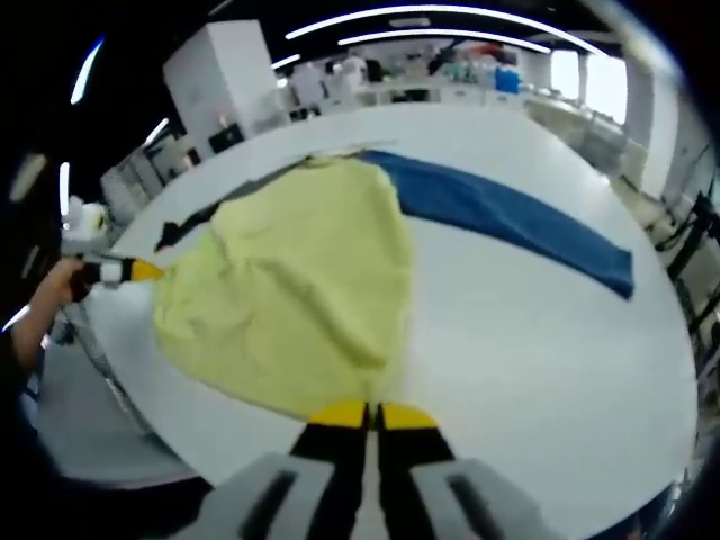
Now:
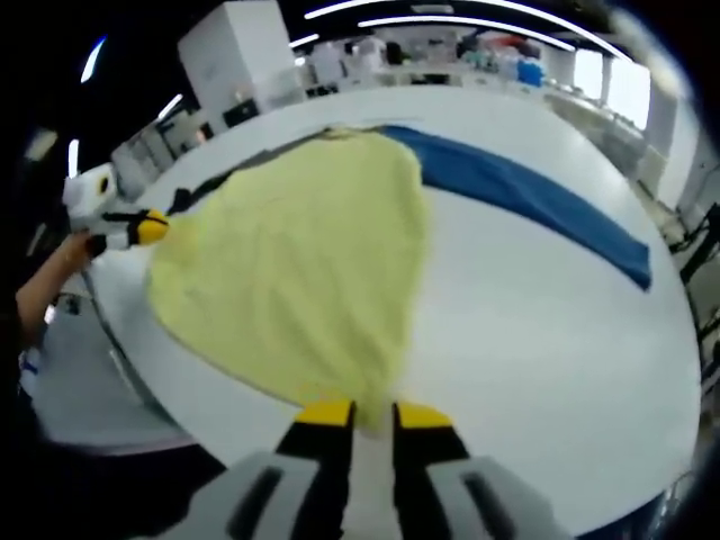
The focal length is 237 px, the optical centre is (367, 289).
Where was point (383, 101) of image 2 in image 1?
[362, 124]
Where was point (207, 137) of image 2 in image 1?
[194, 163]
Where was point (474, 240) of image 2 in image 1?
[446, 267]
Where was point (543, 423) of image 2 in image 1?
[520, 438]
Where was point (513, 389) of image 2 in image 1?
[487, 409]
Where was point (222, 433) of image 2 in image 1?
[222, 458]
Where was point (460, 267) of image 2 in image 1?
[432, 295]
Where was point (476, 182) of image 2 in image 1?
[450, 206]
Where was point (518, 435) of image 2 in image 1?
[494, 451]
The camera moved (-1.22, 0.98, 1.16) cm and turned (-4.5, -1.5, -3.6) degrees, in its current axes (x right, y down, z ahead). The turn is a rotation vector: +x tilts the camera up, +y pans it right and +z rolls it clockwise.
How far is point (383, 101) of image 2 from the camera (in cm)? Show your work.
Same point in image 1: (362, 124)
Lens distortion: too large to triangulate
Estimated depth ≈ 50.8 cm
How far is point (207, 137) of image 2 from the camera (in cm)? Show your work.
Same point in image 1: (194, 163)
Lens distortion: too large to triangulate
Estimated depth ≈ 226.6 cm
